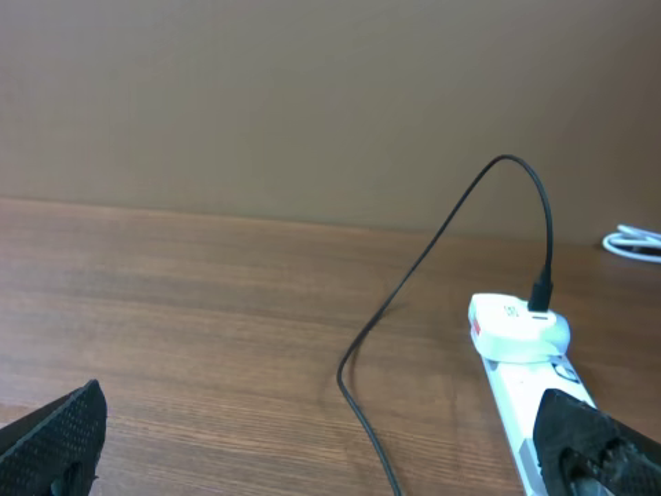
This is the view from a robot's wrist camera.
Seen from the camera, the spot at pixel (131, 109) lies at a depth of 23.3 inches.
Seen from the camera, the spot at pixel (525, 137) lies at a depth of 22.0 inches.
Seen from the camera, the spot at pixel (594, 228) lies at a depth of 23.8 inches.
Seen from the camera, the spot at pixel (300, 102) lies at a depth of 22.3 inches.
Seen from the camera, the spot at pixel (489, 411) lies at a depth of 13.2 inches.
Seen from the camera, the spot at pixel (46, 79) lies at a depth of 23.1 inches.
